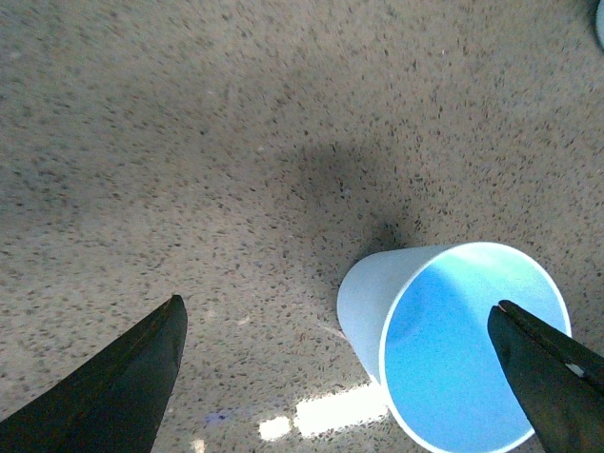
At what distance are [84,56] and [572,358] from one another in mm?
225

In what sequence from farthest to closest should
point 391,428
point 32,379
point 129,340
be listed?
1. point 391,428
2. point 32,379
3. point 129,340

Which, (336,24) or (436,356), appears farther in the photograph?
(336,24)

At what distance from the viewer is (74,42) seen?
18.5 centimetres

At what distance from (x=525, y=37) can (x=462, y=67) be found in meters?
0.051

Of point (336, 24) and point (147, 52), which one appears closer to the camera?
point (147, 52)

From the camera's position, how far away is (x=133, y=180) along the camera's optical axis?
18.8cm

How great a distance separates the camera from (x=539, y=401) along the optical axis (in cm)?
8.3

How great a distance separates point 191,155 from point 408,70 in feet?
0.434

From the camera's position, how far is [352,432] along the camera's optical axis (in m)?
0.205

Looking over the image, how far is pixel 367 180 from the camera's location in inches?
8.37

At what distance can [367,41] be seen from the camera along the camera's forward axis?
217 mm

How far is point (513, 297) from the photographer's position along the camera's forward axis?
0.499 ft

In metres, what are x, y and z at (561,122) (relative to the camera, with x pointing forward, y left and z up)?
(0.241, -0.165, 0.066)

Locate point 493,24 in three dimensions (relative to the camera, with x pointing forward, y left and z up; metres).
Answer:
(0.234, -0.118, 0.125)

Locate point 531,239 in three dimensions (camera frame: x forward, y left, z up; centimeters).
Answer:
(23.3, -14.1, -0.8)

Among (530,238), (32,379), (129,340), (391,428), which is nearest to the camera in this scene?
(129,340)

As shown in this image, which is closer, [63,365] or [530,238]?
[63,365]

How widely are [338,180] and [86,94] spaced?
0.134 metres

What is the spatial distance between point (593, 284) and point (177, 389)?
25.8cm

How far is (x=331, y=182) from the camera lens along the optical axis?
0.683 ft

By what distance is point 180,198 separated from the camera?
193 mm
